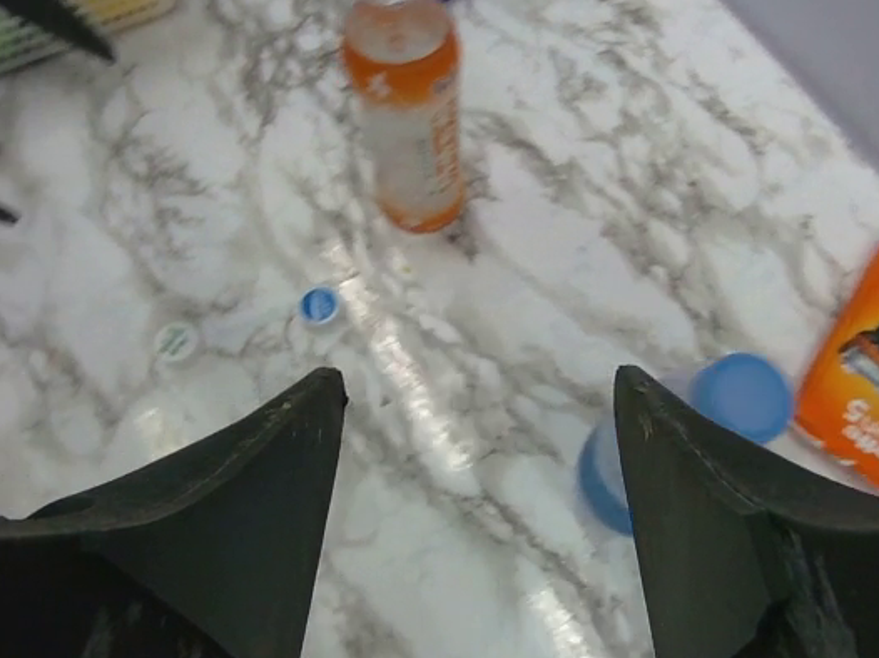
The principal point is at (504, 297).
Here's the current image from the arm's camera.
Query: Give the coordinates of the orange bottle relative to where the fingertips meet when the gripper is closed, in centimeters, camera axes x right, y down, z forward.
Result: (-4.5, -14.6, 17.7)
